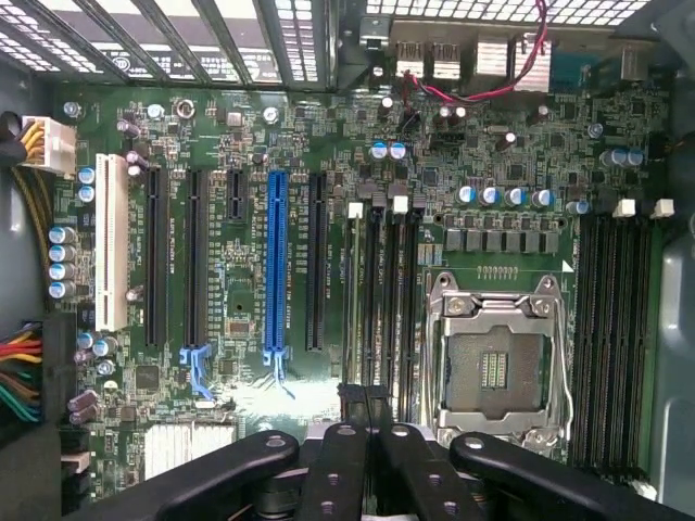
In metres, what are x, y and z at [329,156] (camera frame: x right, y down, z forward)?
(-0.009, -0.057, 0.222)

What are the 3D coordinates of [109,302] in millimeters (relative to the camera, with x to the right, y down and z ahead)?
(-115, 18, 206)

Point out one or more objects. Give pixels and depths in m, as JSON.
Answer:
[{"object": "ram", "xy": [355, 292], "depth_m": 0.225}, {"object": "CPU socket", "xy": [496, 364], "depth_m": 0.227}, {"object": "motherboard", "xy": [243, 142], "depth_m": 0.221}]

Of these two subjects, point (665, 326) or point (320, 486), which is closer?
point (320, 486)

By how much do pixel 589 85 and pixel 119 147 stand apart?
248mm

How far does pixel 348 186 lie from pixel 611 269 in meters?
0.15

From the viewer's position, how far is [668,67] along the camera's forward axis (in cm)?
22.4

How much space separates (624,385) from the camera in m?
0.23

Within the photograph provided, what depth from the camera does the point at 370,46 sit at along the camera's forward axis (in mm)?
198

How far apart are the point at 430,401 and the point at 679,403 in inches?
5.12

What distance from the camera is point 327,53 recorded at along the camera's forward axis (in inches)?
6.99

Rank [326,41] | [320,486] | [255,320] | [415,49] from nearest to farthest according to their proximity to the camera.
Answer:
[320,486] → [326,41] → [415,49] → [255,320]

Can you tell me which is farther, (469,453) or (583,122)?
(583,122)

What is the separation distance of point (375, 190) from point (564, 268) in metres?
0.11

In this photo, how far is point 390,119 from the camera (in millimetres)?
223

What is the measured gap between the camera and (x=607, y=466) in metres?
0.23

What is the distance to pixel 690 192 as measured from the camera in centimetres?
21.6

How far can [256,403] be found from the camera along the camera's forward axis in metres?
0.23
